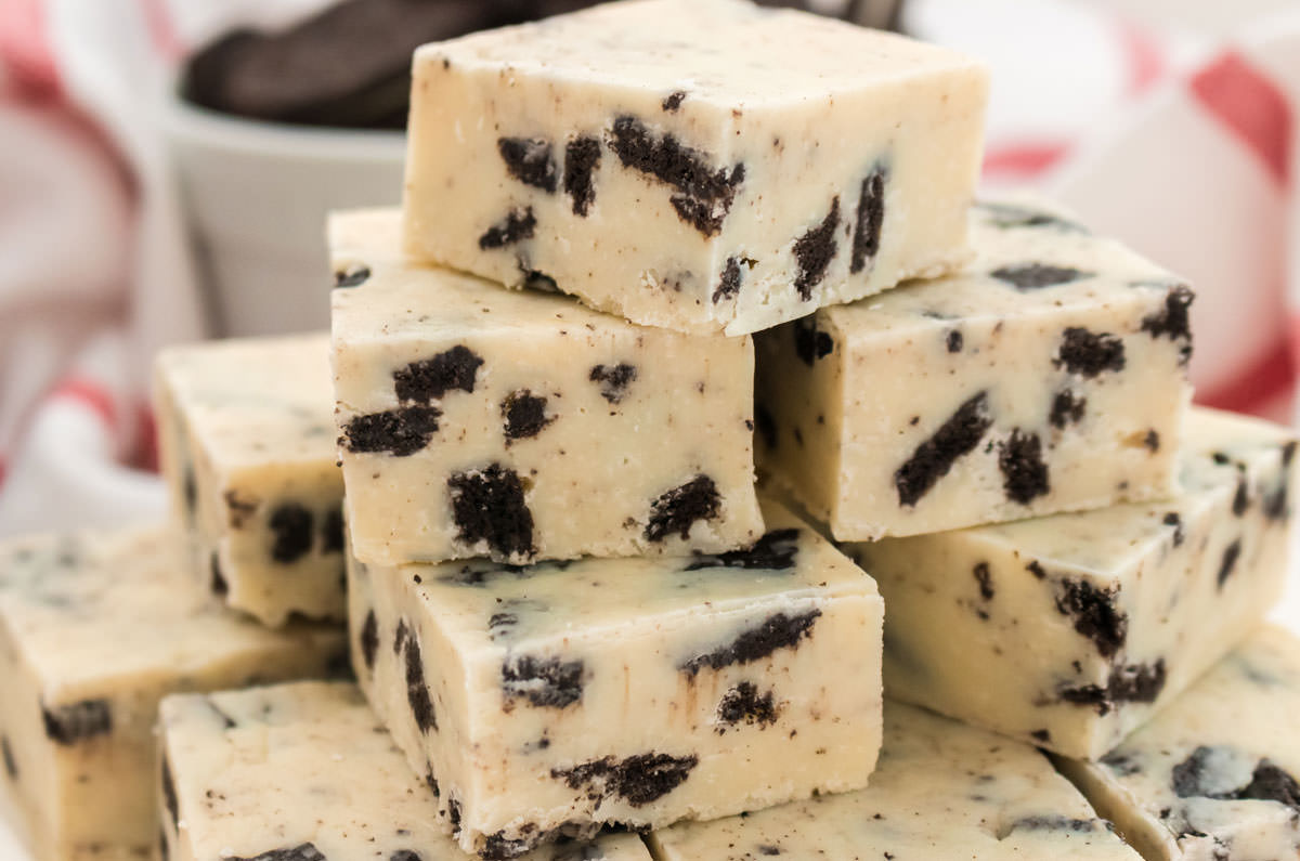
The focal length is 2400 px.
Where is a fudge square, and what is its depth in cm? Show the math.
Location: (529, 420)
Edge pixels: (334, 357), (752, 486)
Apparent span = sqrt((752 - 334)^2 + (486 - 357)^2) = 437 px
Actual span: about 3.2 cm
Distance from the camera = focal length * actual span / apparent span = 2400 * 3.2 / 437 = 17.6 cm
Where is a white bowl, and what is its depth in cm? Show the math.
Location: (272, 208)
Edge pixels: (241, 334), (293, 128)
Apparent span = sqrt((293 - 241)^2 + (334 - 128)^2) = 212 px
Actual span: about 2.3 cm
Distance from the camera = focal length * actual span / apparent span = 2400 * 2.3 / 212 = 26.0 cm
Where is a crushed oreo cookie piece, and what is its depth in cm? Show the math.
Location: (629, 777)
Edge pixels: (553, 777), (698, 764)
Apparent span = sqrt((698 - 553)^2 + (777 - 764)^2) = 146 px
Actual span: about 1.1 cm
Distance from the camera = focal length * actual span / apparent span = 2400 * 1.1 / 146 = 18.1 cm
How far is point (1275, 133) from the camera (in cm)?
27.0
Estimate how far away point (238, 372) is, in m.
0.213
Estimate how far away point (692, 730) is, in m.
0.173
